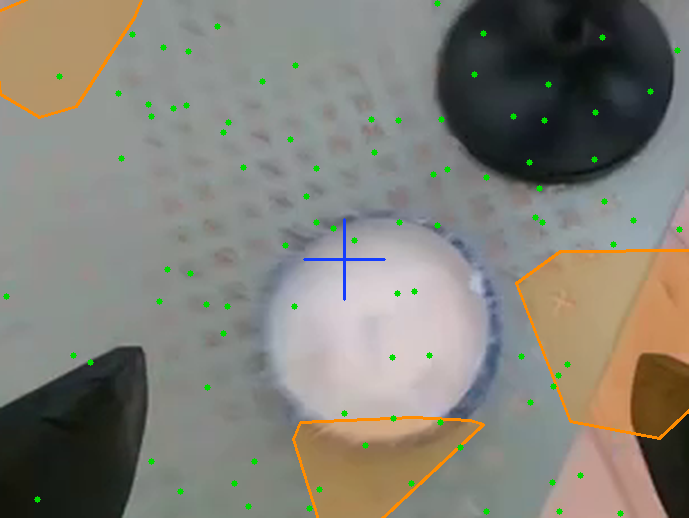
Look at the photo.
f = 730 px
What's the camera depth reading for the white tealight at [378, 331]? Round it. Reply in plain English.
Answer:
By my estimate, the white tealight at [378, 331] is 18 cm from the camera.
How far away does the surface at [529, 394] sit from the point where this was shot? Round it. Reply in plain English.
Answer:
From the viewpoint of this photo, the surface at [529, 394] is 21 cm away.
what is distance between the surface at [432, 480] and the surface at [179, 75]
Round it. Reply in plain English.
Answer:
A straight line from the surface at [432, 480] to the surface at [179, 75] would be 15 cm long.
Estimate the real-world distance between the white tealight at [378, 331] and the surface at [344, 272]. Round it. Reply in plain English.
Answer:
The vector from the white tealight at [378, 331] to the surface at [344, 272] has a length of 2 cm.
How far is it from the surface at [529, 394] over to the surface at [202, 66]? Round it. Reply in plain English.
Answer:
The 3D distance between the surface at [529, 394] and the surface at [202, 66] comes to 14 cm.
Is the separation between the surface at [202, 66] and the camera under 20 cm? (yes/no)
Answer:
No
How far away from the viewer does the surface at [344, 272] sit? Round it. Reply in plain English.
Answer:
Relative to the camera, the surface at [344, 272] sits at a depth of 19 cm.
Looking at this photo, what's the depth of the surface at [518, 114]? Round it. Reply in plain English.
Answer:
The surface at [518, 114] is at a depth of 21 cm.
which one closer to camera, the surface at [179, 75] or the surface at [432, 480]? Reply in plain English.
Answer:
Between the surface at [179, 75] and the surface at [432, 480], the one closer to the camera is the surface at [432, 480].
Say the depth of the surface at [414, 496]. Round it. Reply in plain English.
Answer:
The distance between the lens and the surface at [414, 496] is 21 cm.
